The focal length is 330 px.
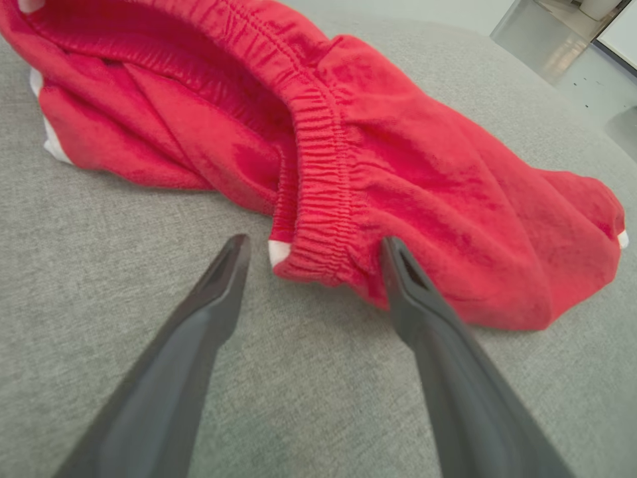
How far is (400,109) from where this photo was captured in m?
0.116

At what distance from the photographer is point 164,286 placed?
116 millimetres

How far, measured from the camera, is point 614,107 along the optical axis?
193.5 cm

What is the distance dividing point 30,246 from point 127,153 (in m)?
0.048

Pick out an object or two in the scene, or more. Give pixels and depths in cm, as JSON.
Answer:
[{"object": "waistband", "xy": [312, 198], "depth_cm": 10.3}]

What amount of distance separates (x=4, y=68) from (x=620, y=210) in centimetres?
37.0

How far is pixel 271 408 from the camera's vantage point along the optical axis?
0.361 ft

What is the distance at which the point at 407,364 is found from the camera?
138 mm

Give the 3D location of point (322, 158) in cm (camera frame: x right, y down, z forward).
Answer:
(0.1, -2.7, 10.5)

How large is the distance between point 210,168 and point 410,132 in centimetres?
7.8

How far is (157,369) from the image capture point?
0.063 meters

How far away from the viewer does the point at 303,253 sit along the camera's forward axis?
0.333 ft

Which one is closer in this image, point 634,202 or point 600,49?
point 634,202

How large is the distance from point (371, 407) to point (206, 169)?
0.370ft

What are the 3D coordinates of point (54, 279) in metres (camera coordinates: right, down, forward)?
(-0.089, 0.014, 0.104)

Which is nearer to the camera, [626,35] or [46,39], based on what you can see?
[46,39]

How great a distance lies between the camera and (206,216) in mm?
136

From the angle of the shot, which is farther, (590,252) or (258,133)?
(590,252)
